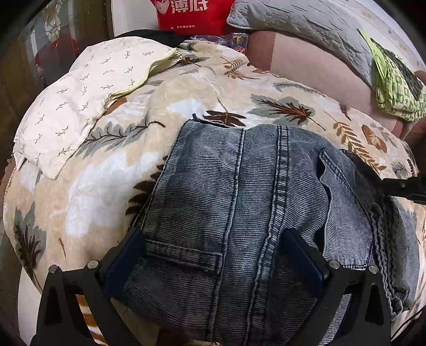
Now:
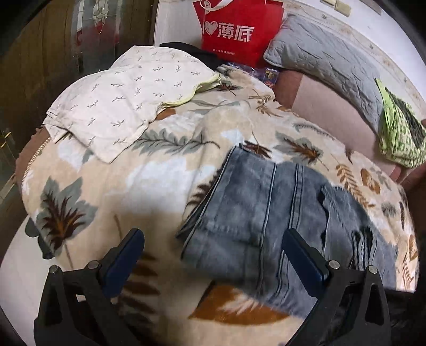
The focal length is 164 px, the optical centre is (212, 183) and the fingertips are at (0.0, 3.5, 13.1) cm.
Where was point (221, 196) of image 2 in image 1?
[162, 196]
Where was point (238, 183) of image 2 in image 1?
[187, 171]
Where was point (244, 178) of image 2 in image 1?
[196, 161]
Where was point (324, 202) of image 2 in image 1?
[325, 175]
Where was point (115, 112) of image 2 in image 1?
[59, 120]
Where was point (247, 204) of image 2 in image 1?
[199, 203]
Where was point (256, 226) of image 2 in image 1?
[213, 238]
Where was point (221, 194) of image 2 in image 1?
[163, 193]
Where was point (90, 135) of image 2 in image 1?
[37, 154]
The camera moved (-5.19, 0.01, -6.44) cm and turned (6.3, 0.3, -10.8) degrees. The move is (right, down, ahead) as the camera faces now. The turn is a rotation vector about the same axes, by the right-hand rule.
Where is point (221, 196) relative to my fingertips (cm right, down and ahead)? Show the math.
Match in image 1: (162, 196)
Lens distortion: small
Corrected for the turn = (162, 196) rotated by (-6.3, -0.3, 10.8) degrees = (157, 204)
Disparity in x = 157 - 221 = -64 px
Pixels from centre = 157 - 212 = -55 px
Depth = (focal length * move right - pixels from centre * move ahead) / disparity = (164 * (-5.19) - (-55) * (-6.44)) / (-64) = (-851.16 - 354.2) / (-64) = -1205.36 / (-64) = 18.8 cm
Right of the camera = (x - centre x) * depth / focal length = (221 - 212) * 18.8 / 164 = 1.0 cm
Down from the camera = (y - centre y) * depth / focal length = (196 - 183) * 18.8 / 164 = 1.5 cm
From the fingertips = (right, down, depth) - fingertips = (1.0, 1.5, 18.8) - (0.0, 3.5, 13.1) = (1.0, -2.0, 5.7) cm
Between the fingers? no
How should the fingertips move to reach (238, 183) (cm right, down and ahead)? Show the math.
Match in image 1: (187, 171)
Lens distortion: small
Corrected for the turn = (187, 171) rotated by (-6.3, -0.3, 10.8) degrees = (187, 184)
Disparity in x = 187 - 238 = -51 px
Pixels from centre = 187 - 212 = -25 px
Depth = (focal length * move right - pixels from centre * move ahead) / disparity = (164 * (-5.19) - (-25) * (-6.44)) / (-51) = (-851.16 - 161) / (-51) = -1012.16 / (-51) = 19.8 cm
Right of the camera = (x - centre x) * depth / focal length = (238 - 212) * 19.8 / 164 = 3.1 cm
Down from the camera = (y - centre y) * depth / focal length = (183 - 183) * 19.8 / 164 = 0.0 cm
From the fingertips = (right, down, depth) - fingertips = (3.1, 0.0, 19.8) - (0.0, 3.5, 13.1) = (3.1, -3.5, 6.7) cm
Between the fingers? no
